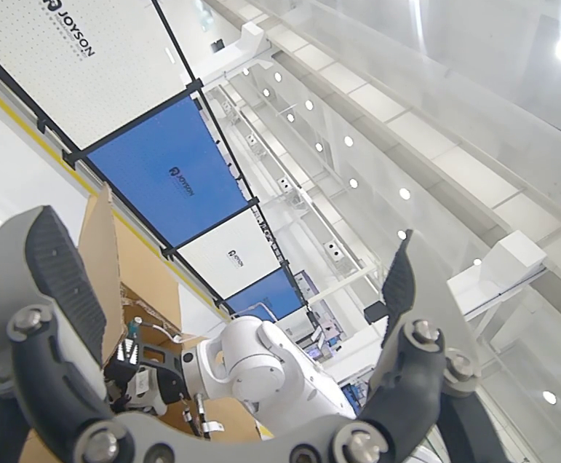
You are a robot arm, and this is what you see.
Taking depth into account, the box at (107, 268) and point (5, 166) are 1.88 m apart.
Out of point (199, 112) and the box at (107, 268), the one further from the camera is point (199, 112).
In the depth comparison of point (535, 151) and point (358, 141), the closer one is point (535, 151).
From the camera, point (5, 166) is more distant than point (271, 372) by 1.19 m.
